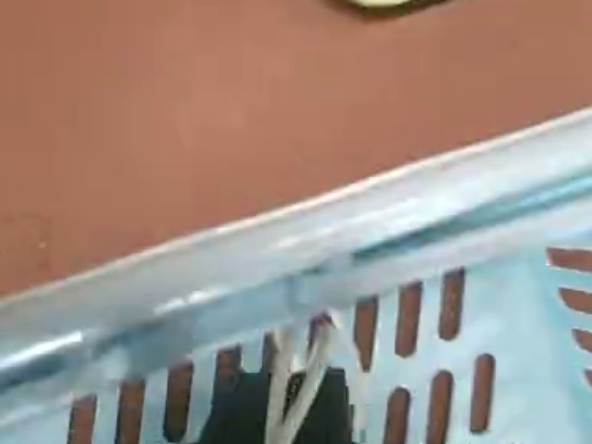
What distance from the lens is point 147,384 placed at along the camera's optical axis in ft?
0.885

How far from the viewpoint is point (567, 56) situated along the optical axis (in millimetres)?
282

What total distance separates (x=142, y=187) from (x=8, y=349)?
17.8 cm

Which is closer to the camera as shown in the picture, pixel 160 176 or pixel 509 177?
pixel 509 177

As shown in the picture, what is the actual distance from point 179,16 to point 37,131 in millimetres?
78

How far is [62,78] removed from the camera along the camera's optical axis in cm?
26.1

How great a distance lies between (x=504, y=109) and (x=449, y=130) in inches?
1.13

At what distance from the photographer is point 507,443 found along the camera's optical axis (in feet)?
0.937

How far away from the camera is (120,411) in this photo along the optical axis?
0.883 ft

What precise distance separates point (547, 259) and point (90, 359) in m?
0.220

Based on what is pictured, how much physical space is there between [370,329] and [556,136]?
18.9 cm

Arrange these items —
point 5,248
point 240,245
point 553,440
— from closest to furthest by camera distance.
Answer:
1. point 240,245
2. point 5,248
3. point 553,440

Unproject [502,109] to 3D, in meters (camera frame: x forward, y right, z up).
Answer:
(0.280, 0.097, 0.052)

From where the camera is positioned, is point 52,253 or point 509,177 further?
point 52,253

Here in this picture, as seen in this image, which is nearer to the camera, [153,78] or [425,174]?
[425,174]

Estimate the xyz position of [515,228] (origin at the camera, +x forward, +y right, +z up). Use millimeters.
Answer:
(101, 37, -1)

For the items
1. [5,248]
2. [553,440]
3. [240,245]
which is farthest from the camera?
[553,440]

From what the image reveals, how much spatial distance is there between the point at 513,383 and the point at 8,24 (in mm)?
275

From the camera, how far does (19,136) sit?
0.261 meters

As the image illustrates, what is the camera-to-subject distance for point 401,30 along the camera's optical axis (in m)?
0.274

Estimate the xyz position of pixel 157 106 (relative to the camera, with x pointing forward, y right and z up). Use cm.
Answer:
(26.6, -6.0, 5.0)

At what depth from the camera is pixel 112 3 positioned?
0.861 feet

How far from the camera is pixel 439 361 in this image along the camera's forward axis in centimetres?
28.1
